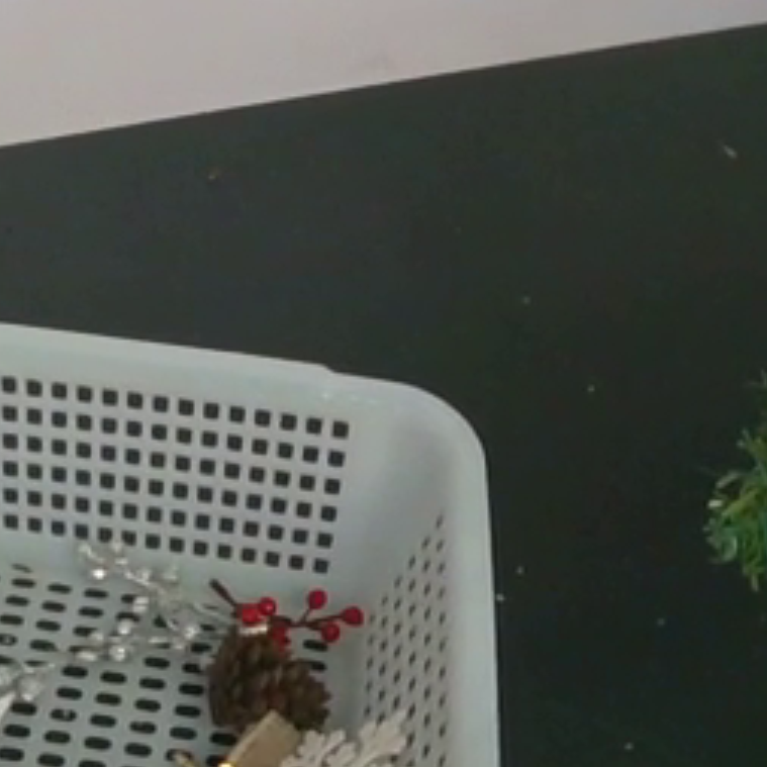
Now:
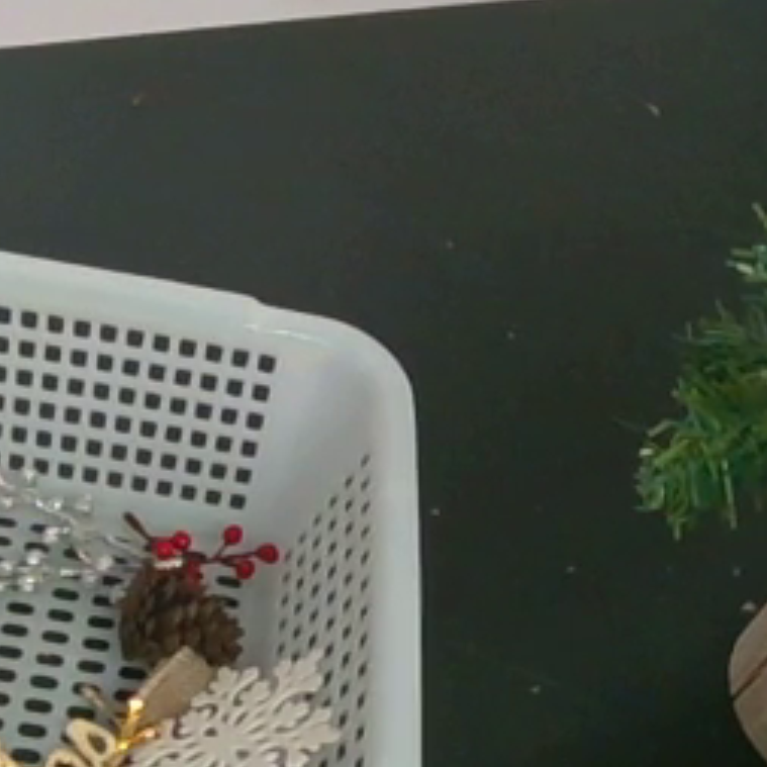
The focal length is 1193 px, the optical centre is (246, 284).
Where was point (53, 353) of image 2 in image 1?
[134, 428]
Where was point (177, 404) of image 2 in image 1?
[256, 473]
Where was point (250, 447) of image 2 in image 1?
[329, 512]
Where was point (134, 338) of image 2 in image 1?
[211, 410]
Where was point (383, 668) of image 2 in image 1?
[461, 728]
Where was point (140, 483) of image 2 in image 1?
[225, 551]
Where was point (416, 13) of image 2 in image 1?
[485, 72]
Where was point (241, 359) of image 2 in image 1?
[315, 426]
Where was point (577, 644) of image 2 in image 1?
[670, 699]
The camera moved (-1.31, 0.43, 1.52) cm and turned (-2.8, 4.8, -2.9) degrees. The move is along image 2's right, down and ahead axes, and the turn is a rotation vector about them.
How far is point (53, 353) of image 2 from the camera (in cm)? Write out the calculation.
Match in image 1: (134, 428)
Lens distortion: small
Corrected for the turn = (134, 428) rotated by (2.8, -4.8, 2.9) degrees = (27, 362)
Disparity in x = 27 − 53 = -26 px
Pixels from centre = 27 − 246 = -219 px
Depth = (focal length × move right − pixels from centre × move ahead) ÷ disparity = (1193 × (-1.31) − (-219) × 1.52) ÷ (-26) = (-1562.83 − (-332.88)) ÷ (-26) = -1229.95 ÷ (-26) = 47.3 cm
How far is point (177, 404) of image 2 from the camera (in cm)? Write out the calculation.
Match in image 1: (256, 473)
Lens distortion: small
Corrected for the turn = (256, 473) rotated by (2.8, -4.8, 2.9) degrees = (148, 412)
Disparity in x = 148 − 177 = -29 px
Pixels from centre = 148 − 246 = -98 px
Depth = (focal length × move right − pixels from centre × move ahead) ÷ disparity = (1193 × (-1.31) − (-98) × 1.52) ÷ (-29) = (-1562.83 − (-148.96)) ÷ (-29) = -1413.87 ÷ (-29) = 48.8 cm
